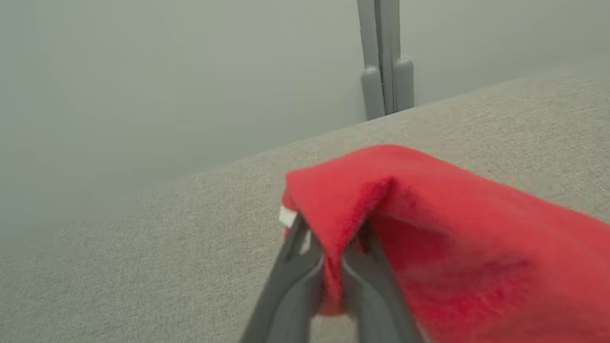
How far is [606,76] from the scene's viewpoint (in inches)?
15.04

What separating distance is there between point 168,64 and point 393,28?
0.415m

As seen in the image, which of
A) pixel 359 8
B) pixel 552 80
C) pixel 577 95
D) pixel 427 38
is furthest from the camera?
pixel 427 38

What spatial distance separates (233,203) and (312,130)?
0.475 m

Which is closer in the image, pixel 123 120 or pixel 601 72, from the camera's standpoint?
pixel 601 72

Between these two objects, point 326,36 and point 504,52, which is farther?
point 504,52

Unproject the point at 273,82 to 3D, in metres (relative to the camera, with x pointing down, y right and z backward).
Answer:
(-0.172, -0.060, -0.713)

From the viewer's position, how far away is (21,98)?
63.6 cm

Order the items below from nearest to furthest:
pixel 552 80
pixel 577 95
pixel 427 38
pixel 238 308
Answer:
pixel 238 308 → pixel 577 95 → pixel 552 80 → pixel 427 38

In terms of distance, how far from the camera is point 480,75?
31.20 inches

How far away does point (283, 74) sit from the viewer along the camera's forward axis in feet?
2.321

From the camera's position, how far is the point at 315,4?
0.639 m

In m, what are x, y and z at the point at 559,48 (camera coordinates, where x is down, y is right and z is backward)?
(-0.272, 0.562, -0.779)

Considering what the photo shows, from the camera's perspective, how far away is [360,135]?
402 mm

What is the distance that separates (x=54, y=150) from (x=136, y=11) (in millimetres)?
325

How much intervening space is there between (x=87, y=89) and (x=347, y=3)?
481 millimetres

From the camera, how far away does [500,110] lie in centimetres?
37.3

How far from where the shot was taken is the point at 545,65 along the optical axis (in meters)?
0.799

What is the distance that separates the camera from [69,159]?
0.727m

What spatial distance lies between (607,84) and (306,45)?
46.8cm

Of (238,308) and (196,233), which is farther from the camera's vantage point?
(196,233)

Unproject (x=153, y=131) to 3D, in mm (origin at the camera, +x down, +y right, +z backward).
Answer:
(-78, -297, -727)

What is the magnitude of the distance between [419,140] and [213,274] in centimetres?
23.1
